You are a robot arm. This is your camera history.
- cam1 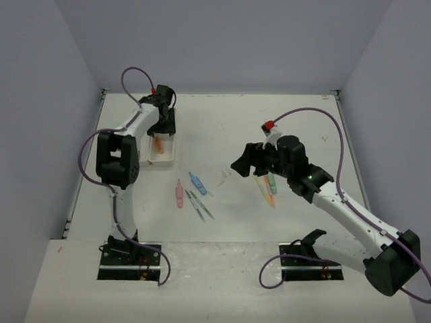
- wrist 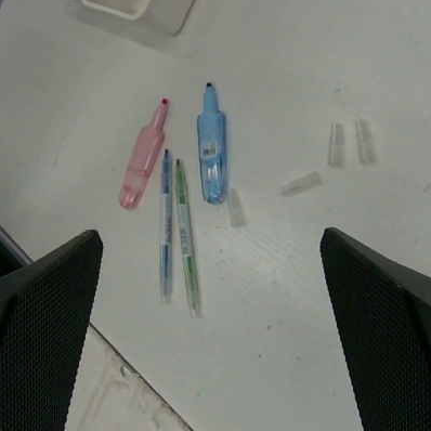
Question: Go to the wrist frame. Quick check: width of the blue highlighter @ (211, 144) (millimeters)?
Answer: 26 mm.

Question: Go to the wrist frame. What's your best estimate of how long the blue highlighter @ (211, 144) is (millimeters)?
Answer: 114 mm.

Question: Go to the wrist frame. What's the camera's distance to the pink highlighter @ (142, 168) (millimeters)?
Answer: 421 mm.

